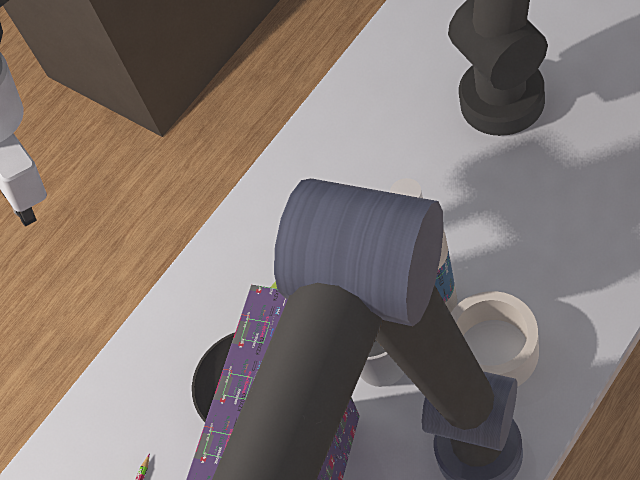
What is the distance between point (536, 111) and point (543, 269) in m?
0.20

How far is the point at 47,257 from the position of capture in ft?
7.10

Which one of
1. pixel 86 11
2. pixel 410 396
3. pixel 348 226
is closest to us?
pixel 348 226

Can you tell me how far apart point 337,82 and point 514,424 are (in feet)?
1.74

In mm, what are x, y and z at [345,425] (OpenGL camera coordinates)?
(26, -191, -1139)

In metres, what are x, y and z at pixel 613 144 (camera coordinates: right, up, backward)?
(0.347, 0.113, -1.304)

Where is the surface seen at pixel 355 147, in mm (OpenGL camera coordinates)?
(44, 115, -1373)

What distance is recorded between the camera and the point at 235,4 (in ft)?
7.42

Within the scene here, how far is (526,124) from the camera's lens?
1.33 m

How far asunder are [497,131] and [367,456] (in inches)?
16.81

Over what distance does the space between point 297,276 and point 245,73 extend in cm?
176.9

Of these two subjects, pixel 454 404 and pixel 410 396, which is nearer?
pixel 454 404

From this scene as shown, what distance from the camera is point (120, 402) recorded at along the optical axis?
1.26 meters

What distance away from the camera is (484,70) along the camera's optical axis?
4.063 feet

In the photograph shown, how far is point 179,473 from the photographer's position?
1198 mm

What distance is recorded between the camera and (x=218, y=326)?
1.28 m

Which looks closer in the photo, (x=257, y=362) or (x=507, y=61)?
(x=257, y=362)

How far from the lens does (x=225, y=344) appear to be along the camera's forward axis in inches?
48.97

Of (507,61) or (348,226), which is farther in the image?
(507,61)

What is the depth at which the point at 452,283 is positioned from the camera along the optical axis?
119.0 centimetres

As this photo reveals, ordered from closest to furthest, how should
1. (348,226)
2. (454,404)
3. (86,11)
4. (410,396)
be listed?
1. (348,226)
2. (454,404)
3. (410,396)
4. (86,11)

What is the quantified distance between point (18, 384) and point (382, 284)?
1.60m

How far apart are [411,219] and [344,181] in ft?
2.58
